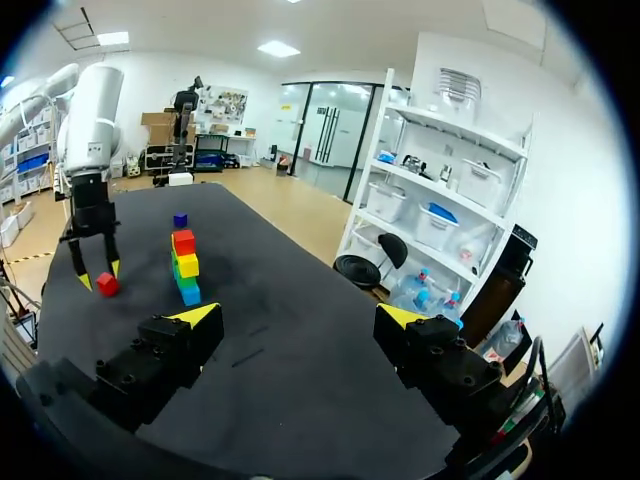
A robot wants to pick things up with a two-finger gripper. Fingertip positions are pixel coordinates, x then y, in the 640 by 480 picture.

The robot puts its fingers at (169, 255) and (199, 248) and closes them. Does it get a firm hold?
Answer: Yes

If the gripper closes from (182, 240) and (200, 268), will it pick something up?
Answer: Yes

